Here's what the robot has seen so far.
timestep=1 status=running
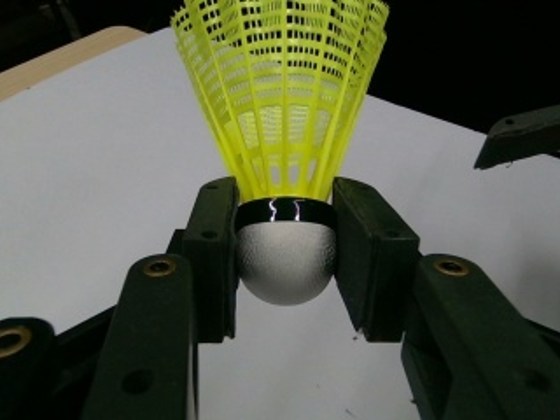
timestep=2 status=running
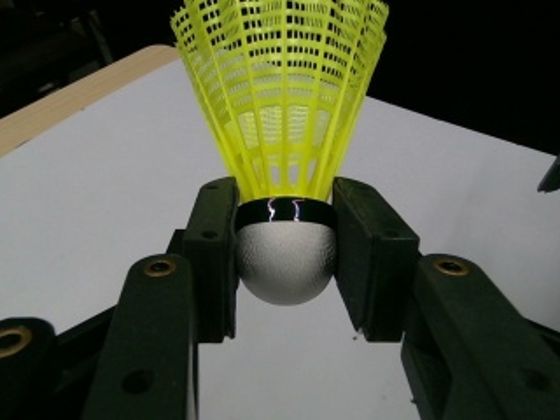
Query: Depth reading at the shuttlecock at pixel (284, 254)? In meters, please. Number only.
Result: 0.079
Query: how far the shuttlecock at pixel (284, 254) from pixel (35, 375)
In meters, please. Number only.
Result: 0.047
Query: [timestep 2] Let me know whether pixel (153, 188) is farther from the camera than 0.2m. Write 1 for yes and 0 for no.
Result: 1
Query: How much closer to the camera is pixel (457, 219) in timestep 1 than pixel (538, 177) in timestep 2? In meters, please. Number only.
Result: 0.050
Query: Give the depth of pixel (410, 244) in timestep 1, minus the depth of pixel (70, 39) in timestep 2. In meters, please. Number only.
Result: -0.931
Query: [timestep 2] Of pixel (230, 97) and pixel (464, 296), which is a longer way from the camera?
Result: pixel (230, 97)
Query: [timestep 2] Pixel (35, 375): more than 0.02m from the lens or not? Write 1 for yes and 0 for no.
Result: 1
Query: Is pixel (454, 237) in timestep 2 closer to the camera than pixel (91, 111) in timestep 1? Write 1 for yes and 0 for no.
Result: 1
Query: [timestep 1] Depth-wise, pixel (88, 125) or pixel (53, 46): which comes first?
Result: pixel (88, 125)
